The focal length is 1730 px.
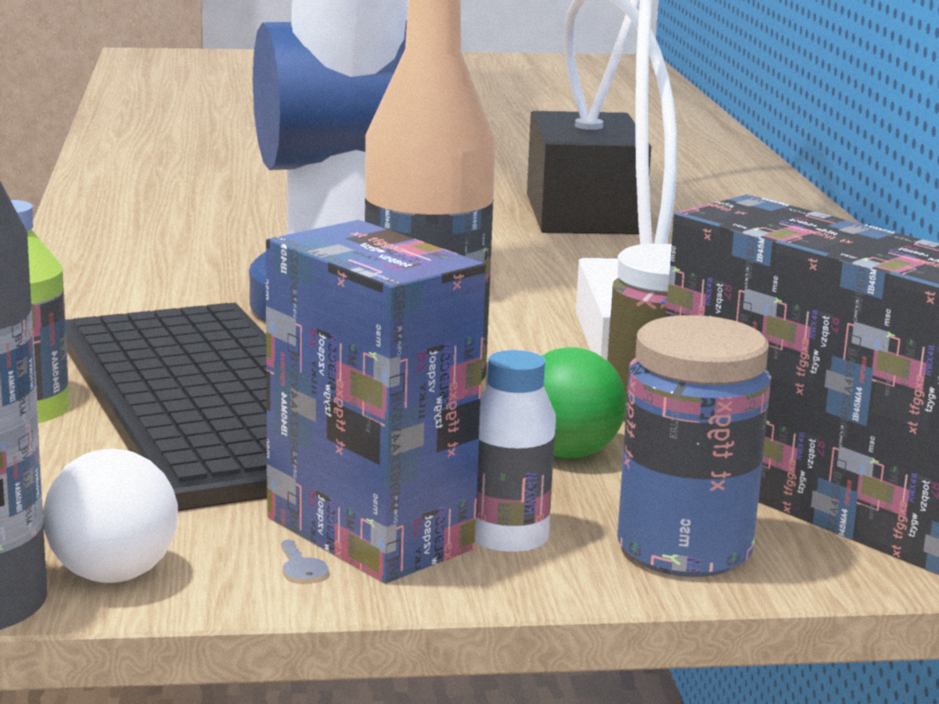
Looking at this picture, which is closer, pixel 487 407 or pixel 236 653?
pixel 236 653

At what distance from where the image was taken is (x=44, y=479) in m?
0.990

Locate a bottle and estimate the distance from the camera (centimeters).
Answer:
(515, 454), 90.5 centimeters

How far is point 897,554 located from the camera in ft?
3.055

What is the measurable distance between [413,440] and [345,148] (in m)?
0.390

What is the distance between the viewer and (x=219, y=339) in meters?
1.169

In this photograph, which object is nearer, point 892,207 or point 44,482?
point 44,482

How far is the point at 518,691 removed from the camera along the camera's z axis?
2229 mm

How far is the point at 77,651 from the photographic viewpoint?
2.717 feet

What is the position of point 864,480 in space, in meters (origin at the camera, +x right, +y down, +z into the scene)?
(0.213, 0.070, 0.936)

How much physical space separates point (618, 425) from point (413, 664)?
236 mm

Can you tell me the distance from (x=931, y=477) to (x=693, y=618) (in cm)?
15.1

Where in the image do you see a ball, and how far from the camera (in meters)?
(110, 515), 0.840 meters

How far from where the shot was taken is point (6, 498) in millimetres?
810

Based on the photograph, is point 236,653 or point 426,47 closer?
point 236,653

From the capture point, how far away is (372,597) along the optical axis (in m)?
0.871

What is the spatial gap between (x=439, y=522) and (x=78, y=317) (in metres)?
0.410

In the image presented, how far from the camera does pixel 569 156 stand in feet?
4.839

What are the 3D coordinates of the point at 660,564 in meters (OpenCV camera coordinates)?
(0.099, 0.110, 0.900)
